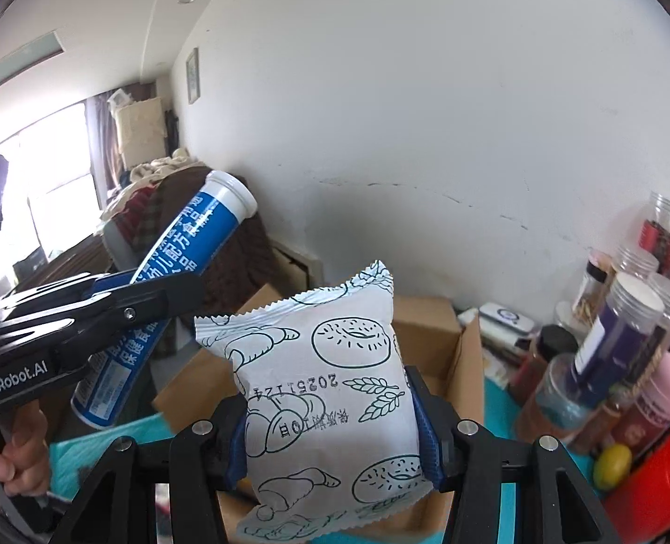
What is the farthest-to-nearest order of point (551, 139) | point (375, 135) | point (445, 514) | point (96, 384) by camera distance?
point (375, 135)
point (551, 139)
point (445, 514)
point (96, 384)

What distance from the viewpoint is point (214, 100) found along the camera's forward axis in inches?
49.63

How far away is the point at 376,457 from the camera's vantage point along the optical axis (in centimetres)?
7.1

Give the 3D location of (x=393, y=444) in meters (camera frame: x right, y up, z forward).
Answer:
(0.018, -0.051, 0.073)

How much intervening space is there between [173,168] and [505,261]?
2148 millimetres

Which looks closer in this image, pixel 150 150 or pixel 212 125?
pixel 212 125

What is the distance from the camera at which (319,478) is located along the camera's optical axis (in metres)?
0.07

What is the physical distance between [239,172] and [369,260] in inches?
34.01

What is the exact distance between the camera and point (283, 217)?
1020mm

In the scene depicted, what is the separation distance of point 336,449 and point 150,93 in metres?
3.60

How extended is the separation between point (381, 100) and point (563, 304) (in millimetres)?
502

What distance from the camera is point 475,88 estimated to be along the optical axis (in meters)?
0.35

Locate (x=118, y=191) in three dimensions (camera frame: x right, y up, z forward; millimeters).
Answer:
(-1941, 773, 1995)

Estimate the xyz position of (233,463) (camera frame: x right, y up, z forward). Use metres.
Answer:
(-0.028, -0.051, 0.062)

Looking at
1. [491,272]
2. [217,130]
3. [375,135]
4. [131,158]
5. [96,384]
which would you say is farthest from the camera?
[131,158]

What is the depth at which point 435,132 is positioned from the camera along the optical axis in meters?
0.45

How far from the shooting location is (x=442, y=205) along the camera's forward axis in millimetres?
495

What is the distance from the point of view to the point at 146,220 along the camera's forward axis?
2.082 feet

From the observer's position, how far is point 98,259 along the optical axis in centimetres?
80.9

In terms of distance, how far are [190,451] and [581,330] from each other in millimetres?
424

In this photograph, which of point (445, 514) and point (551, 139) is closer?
point (445, 514)

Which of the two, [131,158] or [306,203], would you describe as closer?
[306,203]

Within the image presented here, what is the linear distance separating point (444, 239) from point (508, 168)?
190mm
